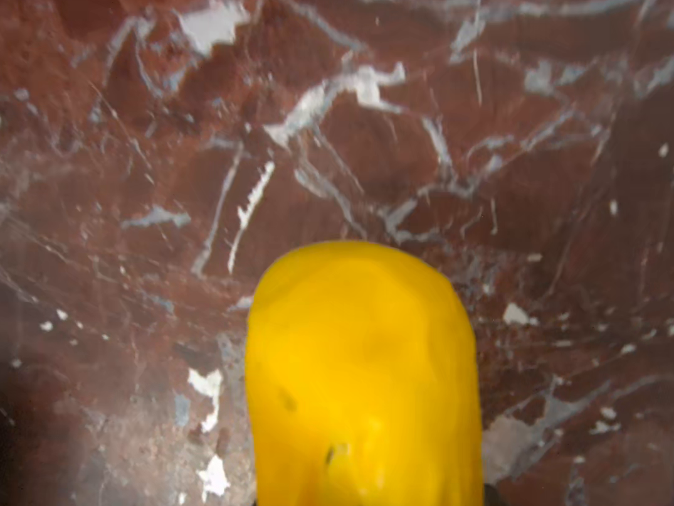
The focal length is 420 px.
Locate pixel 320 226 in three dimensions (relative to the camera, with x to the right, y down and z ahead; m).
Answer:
(-0.004, -0.007, 0.122)

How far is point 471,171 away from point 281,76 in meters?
0.061

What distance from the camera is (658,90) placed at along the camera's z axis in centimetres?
10.5

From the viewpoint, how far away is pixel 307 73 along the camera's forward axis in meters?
0.126

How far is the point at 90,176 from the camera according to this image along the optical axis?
0.139 meters

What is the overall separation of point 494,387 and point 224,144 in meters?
0.100

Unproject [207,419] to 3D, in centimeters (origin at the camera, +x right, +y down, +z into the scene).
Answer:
(-3.7, 4.5, 12.6)

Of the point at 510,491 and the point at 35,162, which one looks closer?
the point at 510,491

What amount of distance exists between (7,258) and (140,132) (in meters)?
0.057

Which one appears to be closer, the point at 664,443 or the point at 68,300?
the point at 664,443

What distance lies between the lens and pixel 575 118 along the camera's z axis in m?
0.109

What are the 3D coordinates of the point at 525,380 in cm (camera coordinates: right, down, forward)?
(5.0, 3.2, 10.8)

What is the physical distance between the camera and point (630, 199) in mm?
105

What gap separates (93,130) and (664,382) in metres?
0.176

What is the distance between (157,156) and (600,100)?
12.7 centimetres

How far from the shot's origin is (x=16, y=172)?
145 mm

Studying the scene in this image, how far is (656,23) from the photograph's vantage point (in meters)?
0.106

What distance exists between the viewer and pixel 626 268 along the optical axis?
0.341ft

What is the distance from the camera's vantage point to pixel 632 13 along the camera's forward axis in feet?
0.353

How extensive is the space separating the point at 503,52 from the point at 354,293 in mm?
86

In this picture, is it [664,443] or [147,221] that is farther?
[147,221]
